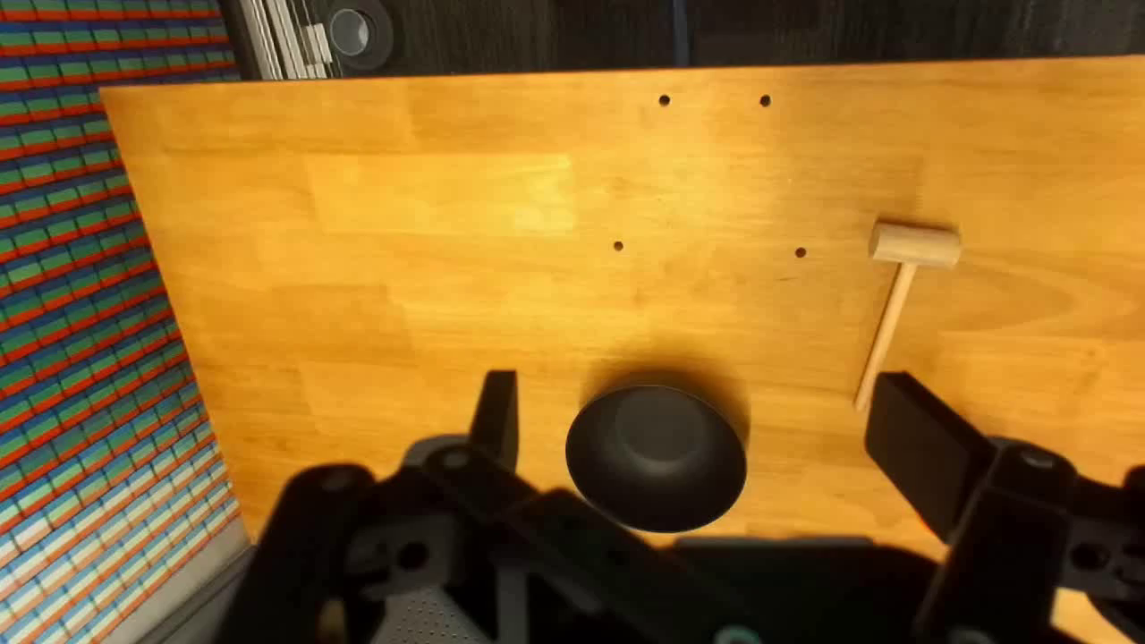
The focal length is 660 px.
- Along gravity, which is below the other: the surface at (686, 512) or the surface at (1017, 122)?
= surface at (1017, 122)
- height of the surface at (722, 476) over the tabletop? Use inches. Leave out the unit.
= 1.0
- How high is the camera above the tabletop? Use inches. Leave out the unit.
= 22.3
